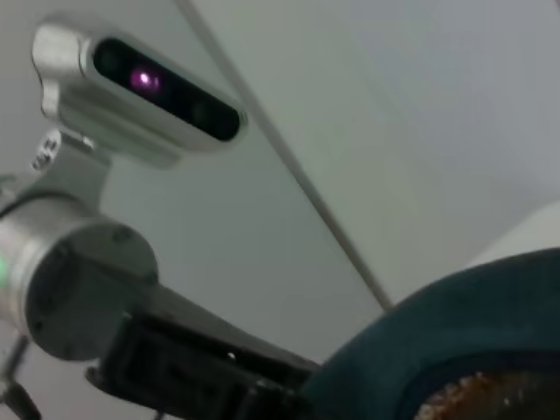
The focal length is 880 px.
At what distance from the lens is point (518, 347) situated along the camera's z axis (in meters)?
0.25

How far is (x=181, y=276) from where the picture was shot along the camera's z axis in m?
1.38

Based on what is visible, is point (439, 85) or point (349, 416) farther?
point (439, 85)

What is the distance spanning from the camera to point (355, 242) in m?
1.34

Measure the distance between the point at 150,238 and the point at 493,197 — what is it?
658 millimetres

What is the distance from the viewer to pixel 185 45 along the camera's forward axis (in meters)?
1.29

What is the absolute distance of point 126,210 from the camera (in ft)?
4.38

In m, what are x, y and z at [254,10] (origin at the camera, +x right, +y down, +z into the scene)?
(-0.030, -0.238, 1.050)

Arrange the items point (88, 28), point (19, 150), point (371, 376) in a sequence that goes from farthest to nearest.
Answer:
point (19, 150) → point (88, 28) → point (371, 376)

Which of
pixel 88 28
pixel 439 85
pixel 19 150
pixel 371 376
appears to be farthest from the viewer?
pixel 19 150

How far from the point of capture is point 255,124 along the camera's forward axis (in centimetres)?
133.8

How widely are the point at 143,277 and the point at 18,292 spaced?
0.176 ft

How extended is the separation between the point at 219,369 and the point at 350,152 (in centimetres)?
82.7

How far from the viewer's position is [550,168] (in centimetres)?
70.8

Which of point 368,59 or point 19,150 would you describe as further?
point 19,150

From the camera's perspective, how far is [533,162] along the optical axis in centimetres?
72.5

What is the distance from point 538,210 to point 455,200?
16.4 cm

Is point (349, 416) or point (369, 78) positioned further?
point (369, 78)

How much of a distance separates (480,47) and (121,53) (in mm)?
363

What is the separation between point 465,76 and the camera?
0.72 metres

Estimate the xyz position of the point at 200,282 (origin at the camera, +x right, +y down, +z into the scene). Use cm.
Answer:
(-12.5, 11.4, 138.5)

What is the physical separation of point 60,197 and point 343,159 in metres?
0.76

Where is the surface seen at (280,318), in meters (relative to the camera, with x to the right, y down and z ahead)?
(0.001, 0.175, 1.425)
